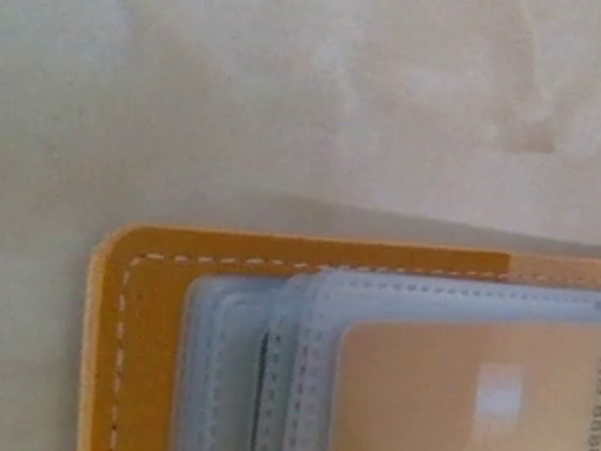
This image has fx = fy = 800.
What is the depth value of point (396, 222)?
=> 10.6 cm
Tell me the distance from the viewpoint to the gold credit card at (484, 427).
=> 10.0 cm
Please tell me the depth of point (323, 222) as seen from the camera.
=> 10.1 cm
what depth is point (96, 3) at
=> 8.6 cm
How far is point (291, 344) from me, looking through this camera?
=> 8.8 cm
